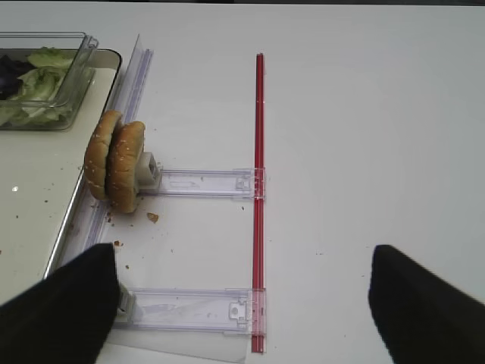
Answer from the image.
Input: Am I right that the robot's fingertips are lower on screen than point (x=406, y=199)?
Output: yes
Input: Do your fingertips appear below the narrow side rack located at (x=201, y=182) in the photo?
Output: yes
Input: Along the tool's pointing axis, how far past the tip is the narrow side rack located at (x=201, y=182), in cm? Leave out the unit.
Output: 27.7
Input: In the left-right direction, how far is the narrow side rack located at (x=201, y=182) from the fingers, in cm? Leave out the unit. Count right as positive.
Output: -4.5
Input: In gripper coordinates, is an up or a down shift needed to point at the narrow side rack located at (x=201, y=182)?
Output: down
